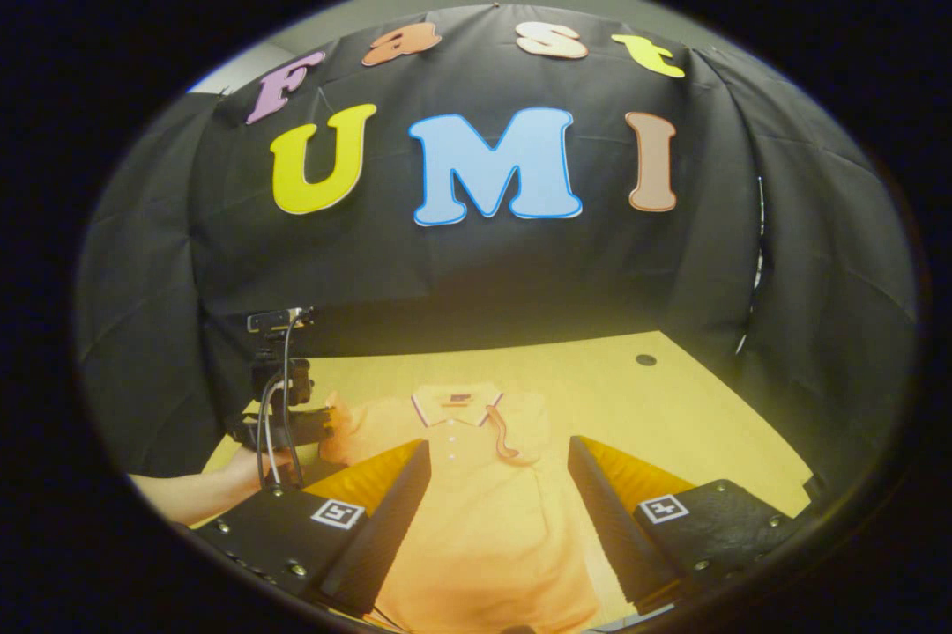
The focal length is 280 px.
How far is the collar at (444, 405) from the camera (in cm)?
52.5
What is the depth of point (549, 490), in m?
0.319
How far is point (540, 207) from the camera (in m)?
0.538
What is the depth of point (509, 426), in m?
0.453
